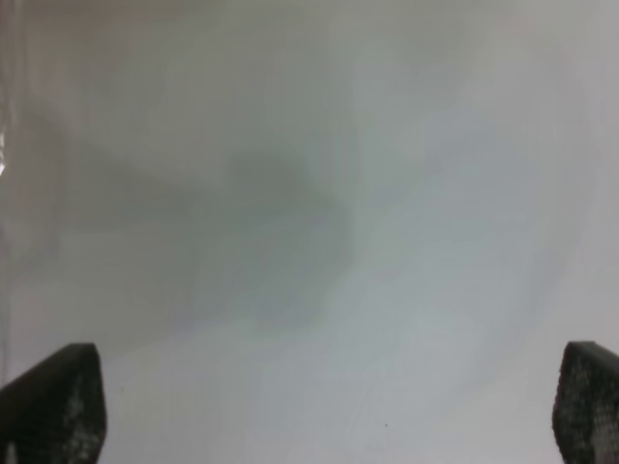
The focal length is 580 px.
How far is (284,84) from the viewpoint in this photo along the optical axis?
0.569ft

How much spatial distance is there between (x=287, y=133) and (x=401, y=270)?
2.16 inches

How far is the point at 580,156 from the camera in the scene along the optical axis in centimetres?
18.7

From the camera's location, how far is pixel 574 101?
185mm

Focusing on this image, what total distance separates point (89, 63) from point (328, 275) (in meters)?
0.092

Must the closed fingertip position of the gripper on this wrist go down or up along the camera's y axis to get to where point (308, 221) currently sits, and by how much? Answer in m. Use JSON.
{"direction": "up", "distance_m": 0.035}

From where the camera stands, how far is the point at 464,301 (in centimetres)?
18.5

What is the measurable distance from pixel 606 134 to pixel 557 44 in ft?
0.108

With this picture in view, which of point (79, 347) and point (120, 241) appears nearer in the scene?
point (79, 347)

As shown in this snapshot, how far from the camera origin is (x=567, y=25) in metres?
0.183

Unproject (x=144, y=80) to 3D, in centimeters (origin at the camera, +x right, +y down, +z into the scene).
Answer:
(-4.7, -4.4, 16.8)

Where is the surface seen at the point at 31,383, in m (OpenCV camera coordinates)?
(-0.046, 0.025, 0.098)

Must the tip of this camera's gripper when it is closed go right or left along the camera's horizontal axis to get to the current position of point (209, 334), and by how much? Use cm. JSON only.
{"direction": "left", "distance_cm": 3.4}

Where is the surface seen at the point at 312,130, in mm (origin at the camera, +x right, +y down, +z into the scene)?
(2, -32, 175)

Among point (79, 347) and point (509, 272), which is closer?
point (79, 347)

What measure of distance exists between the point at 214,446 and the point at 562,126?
5.79 inches

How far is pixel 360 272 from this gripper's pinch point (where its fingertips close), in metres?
0.065

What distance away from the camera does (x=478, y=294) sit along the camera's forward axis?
186mm

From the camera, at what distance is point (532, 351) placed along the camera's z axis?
0.190 metres

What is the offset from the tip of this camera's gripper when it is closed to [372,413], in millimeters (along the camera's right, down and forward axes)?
(16, 25, 64)

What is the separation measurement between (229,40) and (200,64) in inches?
0.43

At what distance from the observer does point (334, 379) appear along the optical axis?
182 millimetres

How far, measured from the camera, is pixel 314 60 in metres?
0.174
